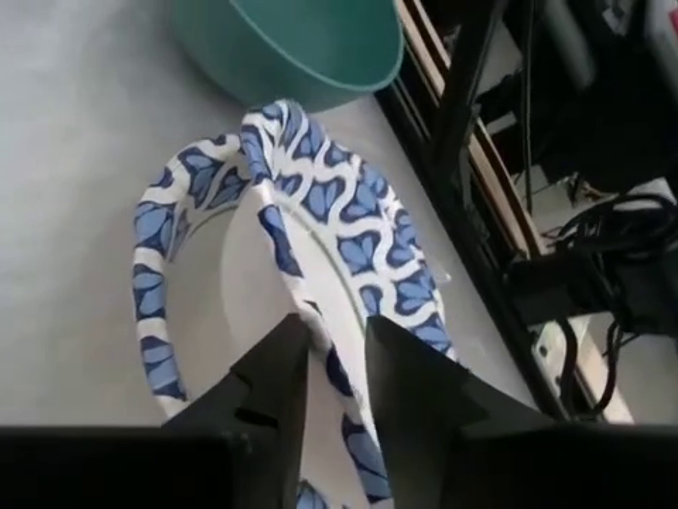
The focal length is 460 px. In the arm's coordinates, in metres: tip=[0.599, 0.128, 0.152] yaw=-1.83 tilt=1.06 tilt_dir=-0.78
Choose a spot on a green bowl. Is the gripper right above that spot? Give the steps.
Green bowl: at (308, 51)
Where the gripper would land: (125, 404)
Gap right in the picture ≈ 0.059 m
Gap up in the picture ≈ 0.222 m
Picture right, in the arm's axes = (cos(yaw), sin(yaw)) = (cos(-1.83), sin(-1.83)) = (-0.256, -0.967)
Picture up, in the arm's axes = (-sin(yaw), cos(yaw)) = (0.967, -0.256)
Move = gap right × picture right + gap up × picture up = 0.059 × (-0.256, -0.967) + 0.222 × (0.967, -0.256) = (0.200, -0.114) m
Target = tip + move = (0.599, 0.128) + (0.200, -0.114) = (0.799, 0.014) m
Distance to move = √(0.200² + (-0.114)²) = 0.230 m
Lined up (within 0.02 m)? 0.230 ≥ 0.02, so no
